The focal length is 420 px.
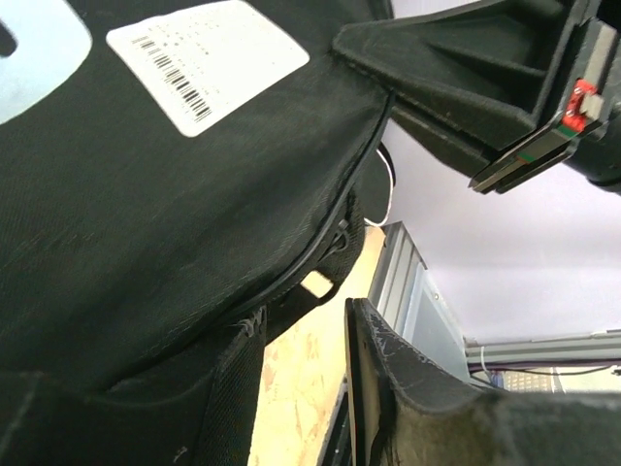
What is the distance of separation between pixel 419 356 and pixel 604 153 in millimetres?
134

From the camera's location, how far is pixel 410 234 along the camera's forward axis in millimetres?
618

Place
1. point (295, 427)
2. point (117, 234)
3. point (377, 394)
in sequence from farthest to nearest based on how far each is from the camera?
1. point (295, 427)
2. point (117, 234)
3. point (377, 394)

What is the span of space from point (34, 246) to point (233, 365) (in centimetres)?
5.5

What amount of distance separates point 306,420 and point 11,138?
0.333 metres

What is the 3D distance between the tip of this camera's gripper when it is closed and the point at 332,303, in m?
0.298

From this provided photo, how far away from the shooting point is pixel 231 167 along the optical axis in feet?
0.402

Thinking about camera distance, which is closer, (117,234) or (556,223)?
(117,234)

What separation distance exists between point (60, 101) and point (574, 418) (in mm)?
130

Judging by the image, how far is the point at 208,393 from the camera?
0.074 m

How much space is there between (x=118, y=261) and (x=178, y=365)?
0.109 feet

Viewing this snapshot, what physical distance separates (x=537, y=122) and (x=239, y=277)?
0.381ft

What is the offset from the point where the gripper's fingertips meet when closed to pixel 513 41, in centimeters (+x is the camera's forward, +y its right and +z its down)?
(1.6, 8.1, -10.5)

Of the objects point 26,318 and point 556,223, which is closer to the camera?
point 26,318

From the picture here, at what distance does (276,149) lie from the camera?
130 mm

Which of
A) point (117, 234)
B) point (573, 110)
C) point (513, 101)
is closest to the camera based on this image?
point (117, 234)

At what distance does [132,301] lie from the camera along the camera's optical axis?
0.342ft

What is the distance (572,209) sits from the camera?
0.498 meters

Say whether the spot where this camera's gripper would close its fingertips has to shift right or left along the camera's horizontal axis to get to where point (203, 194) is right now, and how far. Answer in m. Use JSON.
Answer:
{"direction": "left", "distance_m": 0.031}

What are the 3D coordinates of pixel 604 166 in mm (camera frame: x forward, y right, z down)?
(170, 126, -29)

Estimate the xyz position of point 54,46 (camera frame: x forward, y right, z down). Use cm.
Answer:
(11.8, -7.0, -5.1)

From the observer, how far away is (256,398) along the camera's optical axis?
0.123m

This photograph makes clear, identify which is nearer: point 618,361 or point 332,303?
point 332,303

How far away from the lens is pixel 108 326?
10.1 cm

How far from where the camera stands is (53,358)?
96mm

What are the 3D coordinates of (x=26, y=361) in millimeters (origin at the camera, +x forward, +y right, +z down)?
(94, -62, 28)

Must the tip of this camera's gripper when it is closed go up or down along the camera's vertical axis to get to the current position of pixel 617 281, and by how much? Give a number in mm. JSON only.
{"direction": "down", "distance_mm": 39}
